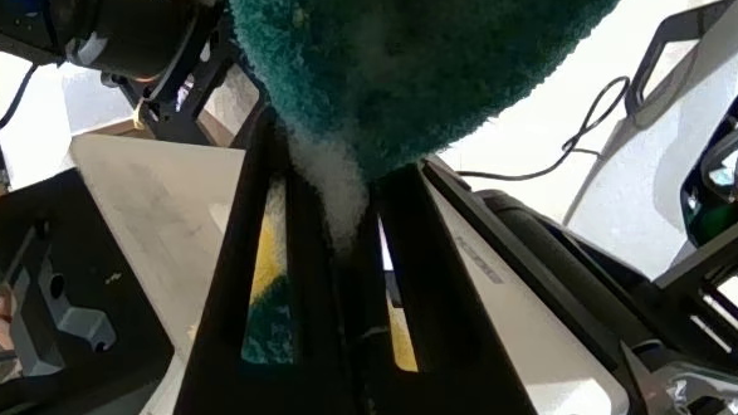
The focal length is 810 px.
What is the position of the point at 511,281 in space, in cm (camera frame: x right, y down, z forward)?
(7.3, 3.8, 45.0)

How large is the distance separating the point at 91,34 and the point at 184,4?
0.270 ft

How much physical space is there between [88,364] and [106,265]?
37 mm

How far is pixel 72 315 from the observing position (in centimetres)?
26.1

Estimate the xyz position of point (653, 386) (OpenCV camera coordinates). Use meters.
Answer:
(0.140, 0.089, 0.440)

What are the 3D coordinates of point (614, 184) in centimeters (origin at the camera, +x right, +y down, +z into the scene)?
(32.0, -3.3, 114.5)

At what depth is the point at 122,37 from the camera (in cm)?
57.5

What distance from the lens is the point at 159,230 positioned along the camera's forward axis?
292 millimetres

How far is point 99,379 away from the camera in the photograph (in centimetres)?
24.3

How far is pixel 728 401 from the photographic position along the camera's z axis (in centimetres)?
73.8

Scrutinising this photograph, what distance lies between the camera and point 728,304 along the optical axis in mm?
903

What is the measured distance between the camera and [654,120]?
1061mm

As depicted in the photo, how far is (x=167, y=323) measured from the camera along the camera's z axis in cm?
25.5

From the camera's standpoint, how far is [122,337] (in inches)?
9.91

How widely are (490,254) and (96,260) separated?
0.829 feet
